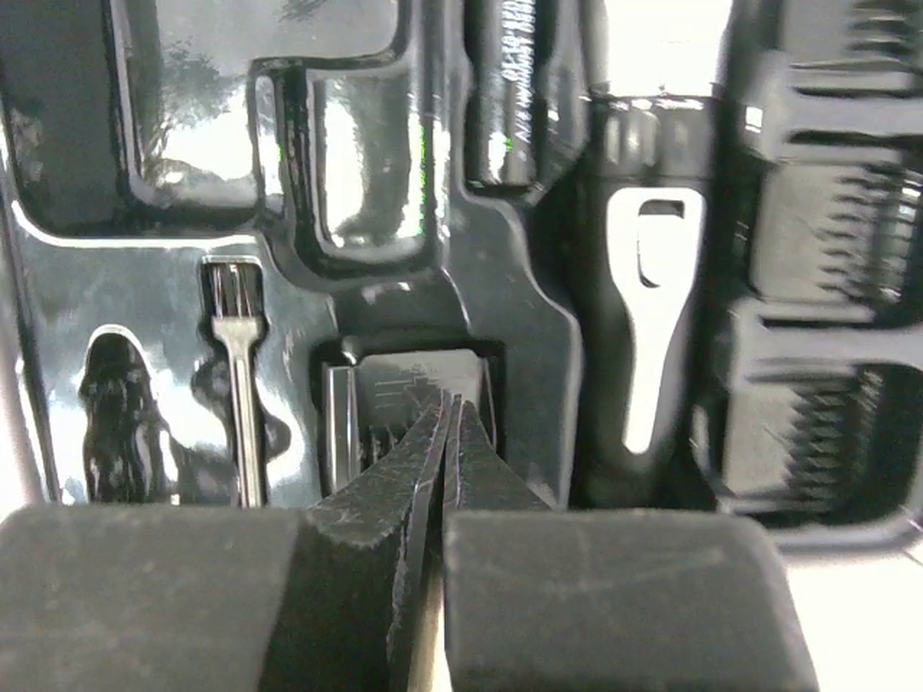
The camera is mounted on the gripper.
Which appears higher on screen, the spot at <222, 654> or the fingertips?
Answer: the fingertips
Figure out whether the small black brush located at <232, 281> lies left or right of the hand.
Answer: left
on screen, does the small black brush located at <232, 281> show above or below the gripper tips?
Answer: above
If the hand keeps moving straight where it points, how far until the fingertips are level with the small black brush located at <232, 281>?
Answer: roughly 20 mm
